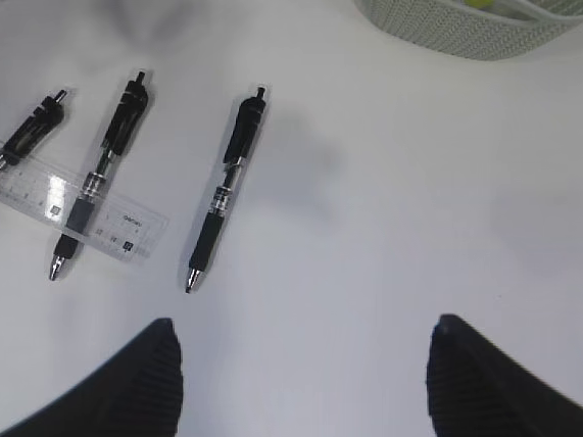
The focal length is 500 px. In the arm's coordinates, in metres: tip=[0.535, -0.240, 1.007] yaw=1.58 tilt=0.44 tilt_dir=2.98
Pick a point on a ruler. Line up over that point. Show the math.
Ruler: pixel (125, 230)
Going straight down, the gripper lands at: (269, 266)
Error right in the picture ≈ -0.093 m
Error up in the picture ≈ 0.025 m
Picture right, in the arm's axes = (cos(yaw), sin(yaw)) = (cos(1.58), sin(1.58)) = (-0.009, 1.000)
Picture up, in the arm's axes = (-sin(yaw), cos(yaw)) = (-1.000, -0.009)
Move = error right * picture right + error up * picture up = -0.093 * (-0.009, 1.000) + 0.025 * (-1.000, -0.009) = (-0.024, -0.093) m
Target = tip + move = (0.535, -0.240) + (-0.024, -0.093) = (0.511, -0.333) m
Length of the move = sqrt((-0.024)^2 + (-0.093)^2) = 0.096 m
Already lined up (within 0.02 m)? 0.096 >= 0.02, so no
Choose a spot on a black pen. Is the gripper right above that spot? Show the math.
Black pen: pixel (251, 109)
Going straight down, the gripper lands at: (269, 266)
Error right in the picture ≈ -0.012 m
Error up in the picture ≈ 0.106 m
Picture right, in the arm's axes = (cos(yaw), sin(yaw)) = (cos(1.58), sin(1.58)) = (-0.009, 1.000)
Picture up, in the arm's axes = (-sin(yaw), cos(yaw)) = (-1.000, -0.009)
Move = error right * picture right + error up * picture up = -0.012 * (-0.009, 1.000) + 0.106 * (-1.000, -0.009) = (-0.106, -0.013) m
Target = tip + move = (0.535, -0.240) + (-0.106, -0.013) = (0.429, -0.253) m
Length of the move = sqrt((-0.106)^2 + (-0.013)^2) = 0.107 m
Lined up (within 0.02 m)? 0.107 >= 0.02, so no
